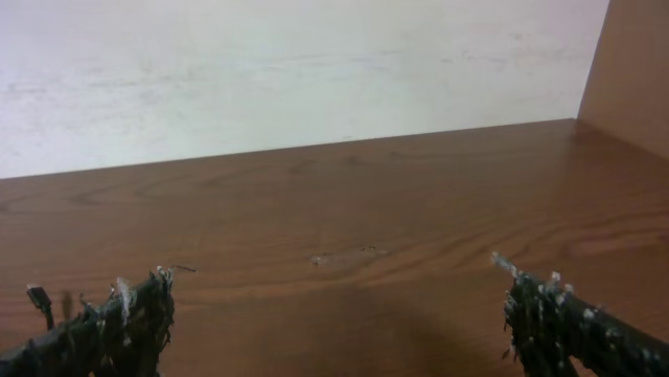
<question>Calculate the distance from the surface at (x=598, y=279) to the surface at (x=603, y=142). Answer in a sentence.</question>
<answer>That's roughly 36.3 cm.</answer>
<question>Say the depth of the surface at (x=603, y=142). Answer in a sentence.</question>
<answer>That's 56.8 cm.</answer>
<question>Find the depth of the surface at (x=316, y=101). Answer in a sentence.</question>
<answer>I'd say 59.0 cm.</answer>
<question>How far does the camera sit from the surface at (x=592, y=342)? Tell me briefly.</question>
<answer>Roughly 6.3 cm.</answer>
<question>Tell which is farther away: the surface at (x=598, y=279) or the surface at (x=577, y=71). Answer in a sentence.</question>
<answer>That's the surface at (x=577, y=71).</answer>
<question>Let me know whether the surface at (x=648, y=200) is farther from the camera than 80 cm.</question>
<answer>no</answer>
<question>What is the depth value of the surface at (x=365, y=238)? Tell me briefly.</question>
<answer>Maybe 39.0 cm.</answer>
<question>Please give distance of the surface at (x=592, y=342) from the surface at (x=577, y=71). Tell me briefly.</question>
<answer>roughly 73.2 cm</answer>
